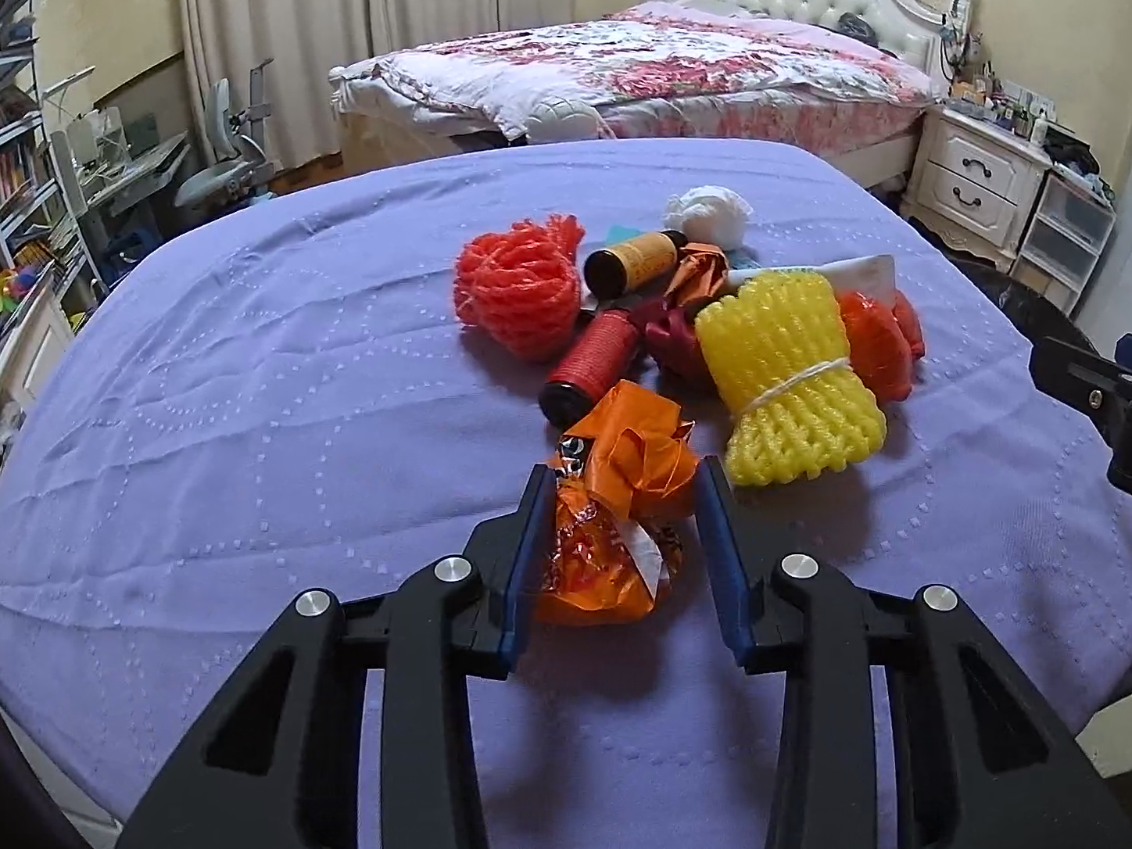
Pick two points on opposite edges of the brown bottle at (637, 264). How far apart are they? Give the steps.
Actual span: about 2.4 cm
Edges: (627, 239), (647, 286)
Span in the image = sqrt((647 - 627)^2 + (286 - 239)^2) = 51 px
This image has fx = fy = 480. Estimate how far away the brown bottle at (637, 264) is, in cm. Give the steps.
Distance from the camera = focal length * actual span / span in the image = 480 * 2.4 / 51 = 22.6 cm
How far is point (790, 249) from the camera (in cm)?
27.8
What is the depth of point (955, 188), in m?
1.415
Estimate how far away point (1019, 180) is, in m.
1.194
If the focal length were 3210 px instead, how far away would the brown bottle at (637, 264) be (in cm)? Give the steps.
Distance from the camera = focal length * actual span / span in the image = 3210 * 2.4 / 51 = 151.1 cm
